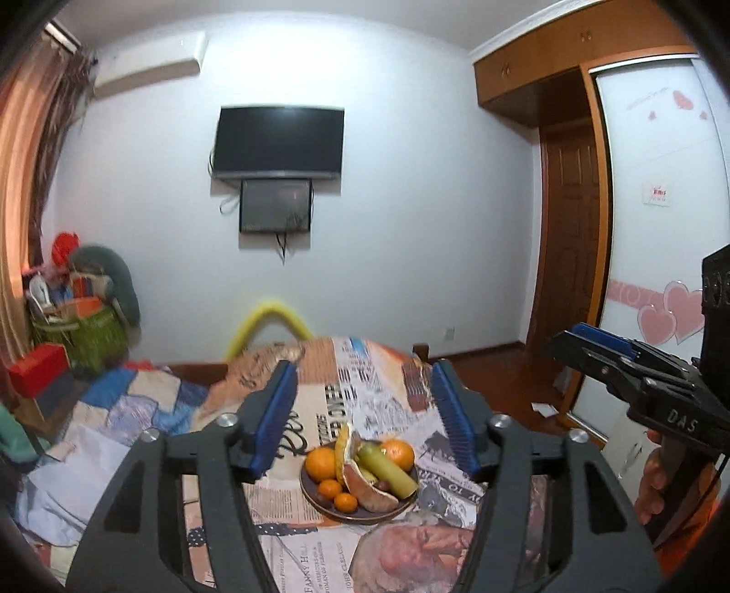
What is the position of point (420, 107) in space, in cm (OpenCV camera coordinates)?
(37.6, -128.1, 159.4)

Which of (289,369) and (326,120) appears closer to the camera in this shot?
(289,369)

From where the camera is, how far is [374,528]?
0.296m

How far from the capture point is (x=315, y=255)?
1.612 meters

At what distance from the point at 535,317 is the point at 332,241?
1.848 meters

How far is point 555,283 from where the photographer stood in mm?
1938

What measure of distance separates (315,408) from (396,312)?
129.8 centimetres

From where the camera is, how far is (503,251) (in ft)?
6.769

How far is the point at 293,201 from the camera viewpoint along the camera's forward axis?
143.2 centimetres

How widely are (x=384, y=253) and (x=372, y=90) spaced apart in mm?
1108

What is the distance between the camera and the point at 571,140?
1.531 meters

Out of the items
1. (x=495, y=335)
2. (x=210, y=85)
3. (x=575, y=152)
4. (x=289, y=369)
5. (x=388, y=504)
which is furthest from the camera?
(x=495, y=335)

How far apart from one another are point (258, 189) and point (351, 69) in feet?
3.358

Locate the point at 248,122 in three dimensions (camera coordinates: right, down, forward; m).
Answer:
(-0.649, -0.953, 1.244)

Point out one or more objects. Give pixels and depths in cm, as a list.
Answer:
- big orange [320,463]: 38.1 cm
- plate [320,500]: 32.8 cm
- peeled pomelo wedge [367,495]: 32.9 cm
- dark TV [278,142]: 132.8 cm
- wooden door [570,242]: 174.7 cm
- yellow-green cucumber-like fruit [388,470]: 36.4 cm

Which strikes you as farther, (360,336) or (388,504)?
(360,336)

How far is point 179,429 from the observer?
2.257 feet

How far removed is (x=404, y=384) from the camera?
737 millimetres
